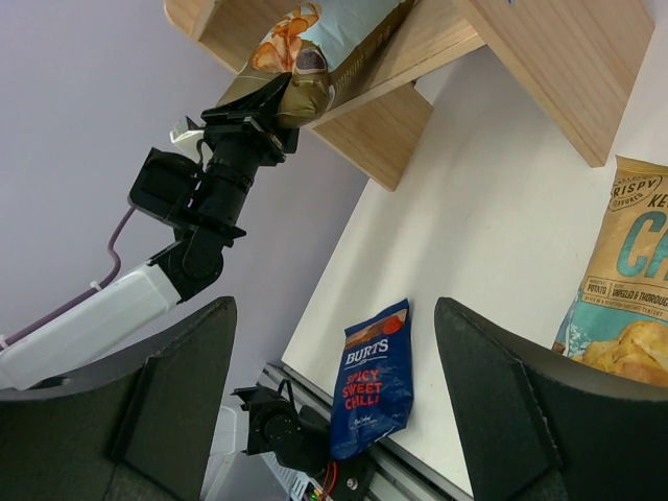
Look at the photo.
the spot at pixel (101, 150) depth from viewpoint:
0.68 meters
estimated depth of the spot at pixel (349, 97):
0.56 meters
the spot at pixel (481, 309) or the spot at pixel (498, 439) farther away:
The spot at pixel (481, 309)
the spot at pixel (127, 213) distance from lens:
0.68 meters
